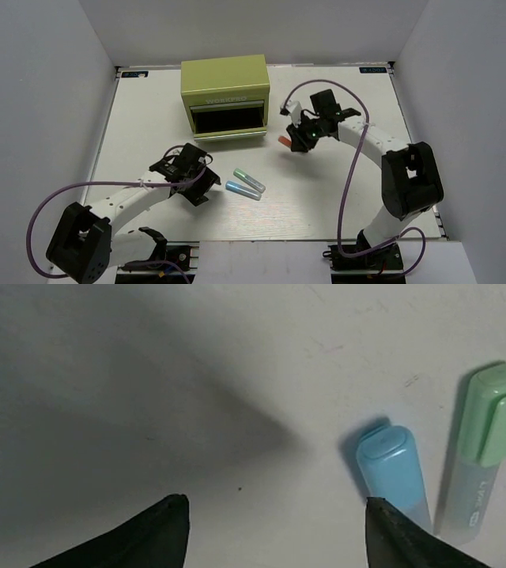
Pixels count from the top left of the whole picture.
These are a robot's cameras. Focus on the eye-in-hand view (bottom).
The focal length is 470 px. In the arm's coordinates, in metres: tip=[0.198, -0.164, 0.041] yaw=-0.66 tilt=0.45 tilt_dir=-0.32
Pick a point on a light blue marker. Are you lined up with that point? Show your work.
Light blue marker: pixel (392, 473)
Going straight down, the gripper lands at: (243, 449)
Offset right in the image ≈ 0.054 m
Offset up in the image ≈ -0.018 m
Image right, in the arm's axes = (cos(yaw), sin(yaw)) = (cos(-0.66), sin(-0.66)) = (0.790, -0.613)
Image up, in the arm's axes = (-sin(yaw), cos(yaw)) = (0.613, 0.790)
Move = offset right * image right + offset up * image up = 0.054 * (0.790, -0.613) + (-0.018) * (0.613, 0.790) = (0.032, -0.047) m
New position = tip + move = (0.198, -0.164) + (0.032, -0.047) = (0.230, -0.211) m
Distance to move = sqrt(0.032^2 + (-0.047)^2) = 0.057 m
Lined up (within 0.02 m)? 0.057 >= 0.02, so no
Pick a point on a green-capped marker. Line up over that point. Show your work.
Green-capped marker: pixel (487, 444)
Going straight down, the gripper lands at: (243, 449)
Offset right in the image ≈ 0.102 m
Offset up in the image ≈ -0.019 m
Image right, in the arm's axes = (cos(yaw), sin(yaw)) = (cos(-0.66), sin(-0.66)) = (0.790, -0.613)
Image up, in the arm's axes = (-sin(yaw), cos(yaw)) = (0.613, 0.790)
Move = offset right * image right + offset up * image up = 0.102 * (0.790, -0.613) + (-0.019) * (0.613, 0.790) = (0.069, -0.078) m
New position = tip + move = (0.198, -0.164) + (0.069, -0.078) = (0.267, -0.242) m
Distance to move = sqrt(0.069^2 + (-0.078)^2) = 0.104 m
Lined up already (within 0.02 m)? 0.104 >= 0.02, so no
